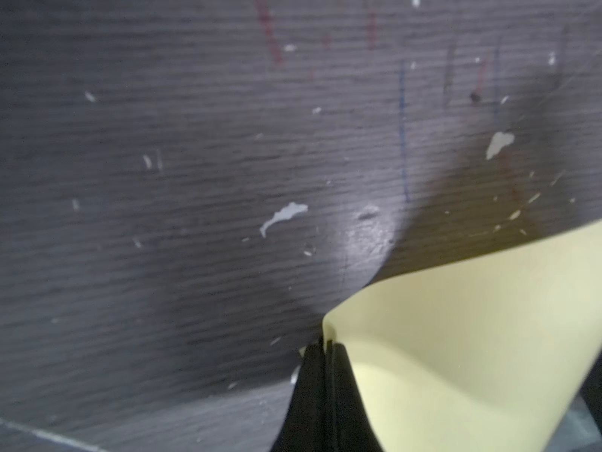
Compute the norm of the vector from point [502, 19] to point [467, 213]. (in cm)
5.4 centimeters
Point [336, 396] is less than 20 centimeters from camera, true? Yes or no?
Yes
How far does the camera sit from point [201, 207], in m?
Around 0.072 meters.
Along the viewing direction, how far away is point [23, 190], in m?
Approximately 0.065 meters.
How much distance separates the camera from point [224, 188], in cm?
Point [224, 188] sits about 7.1 centimeters away.
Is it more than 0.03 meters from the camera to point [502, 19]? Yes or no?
Yes
